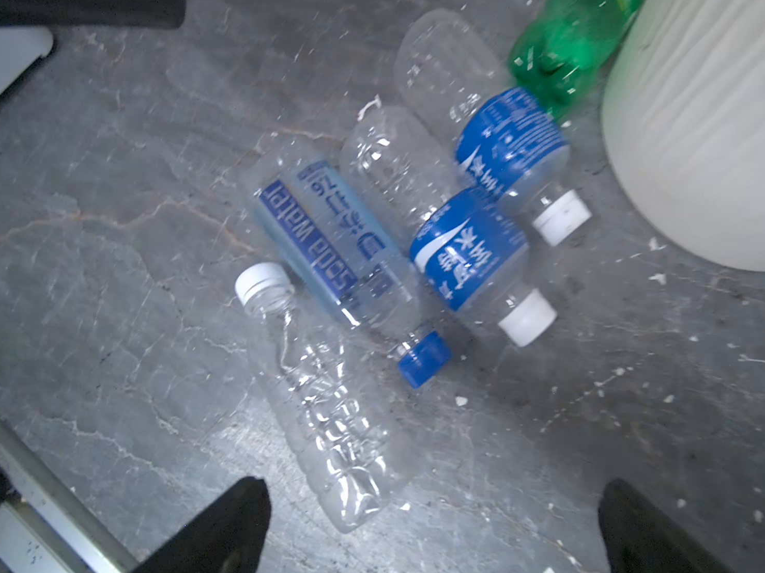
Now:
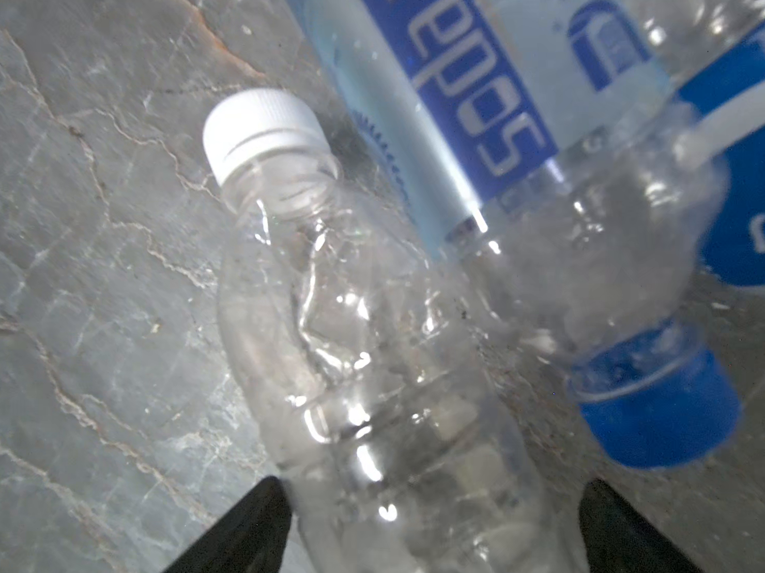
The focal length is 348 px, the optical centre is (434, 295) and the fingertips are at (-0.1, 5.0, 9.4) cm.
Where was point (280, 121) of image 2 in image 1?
[269, 275]
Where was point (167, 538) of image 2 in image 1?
[217, 486]
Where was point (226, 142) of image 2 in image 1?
[246, 287]
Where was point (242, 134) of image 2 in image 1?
[253, 282]
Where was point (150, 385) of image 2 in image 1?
[206, 406]
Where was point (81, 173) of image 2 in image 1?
[169, 306]
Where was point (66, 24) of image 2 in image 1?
[160, 239]
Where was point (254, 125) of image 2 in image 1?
[258, 278]
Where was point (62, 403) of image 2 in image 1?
[160, 423]
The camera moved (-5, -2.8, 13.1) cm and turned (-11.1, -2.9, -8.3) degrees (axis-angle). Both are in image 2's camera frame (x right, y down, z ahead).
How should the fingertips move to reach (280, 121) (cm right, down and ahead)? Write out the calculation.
Same point in image 1: (269, 275)
Lens distortion: small, but non-square pixels can throw off triangulation
Estimated depth ≈ 8.7 cm
Right of the camera ≈ -3.8 cm
Down from the camera ≈ -4.1 cm
From the fingertips = (right, down, depth) − fingertips = (-3.8, -4.1, 8.7) − (-0.1, 5.0, 9.4) = (-3.7, -9.1, -0.7) cm
Between the fingers? no
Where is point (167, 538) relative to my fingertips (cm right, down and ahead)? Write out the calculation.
Same point in image 1: (217, 486)
Lens distortion: small
With the camera's turn undone = (217, 486) rotated by (11.1, 2.9, 8.3) degrees = (237, 374)
Parallax in y = 374 − 538 = -164 px
Pixels from centre = 374 − 295 = 79 px
Depth = (focal length × move down − pixels from centre × move ahead) / parallax = (348 × (-2.8) − 79 × 13.1) / (-164) = (-974.4 − 1034.9) / (-164) = -2009.3 / (-164) = 12.3 cm
Right of the camera ≈ -9.5 cm
Down from the camera ≈ 8.1 cm
From the fingertips = (right, down, depth) − fingertips = (-9.5, 8.1, 12.3) − (-0.1, 5.0, 9.4) = (-9.4, 3.1, 2.9) cm
Between the fingers? no
